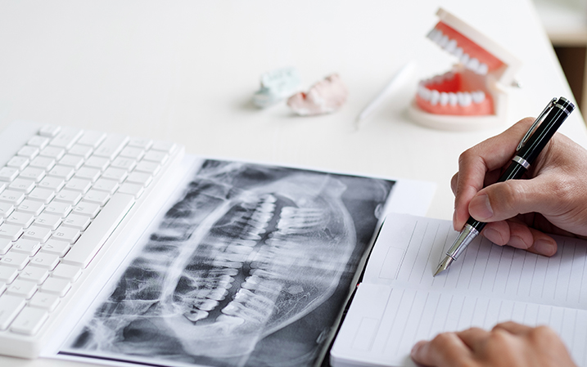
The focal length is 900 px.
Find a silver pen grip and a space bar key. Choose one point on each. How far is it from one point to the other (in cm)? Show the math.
Silver pen grip: pixel (462, 241), depth ≈ 55.7 cm
Space bar key: pixel (99, 230), depth ≈ 58.2 cm
Difference across the image ≈ 23.0 cm
Depth difference = 58.2 − 55.7 = 2.5 cm
Distance = √(difference across the image² + depth difference²) = √(23.0² + 2.5²) = 23.1 cm
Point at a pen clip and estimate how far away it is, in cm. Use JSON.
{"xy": [536, 123], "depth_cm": 58.4}
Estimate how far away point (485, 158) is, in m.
0.593
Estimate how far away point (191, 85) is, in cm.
80.9
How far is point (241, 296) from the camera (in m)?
0.554
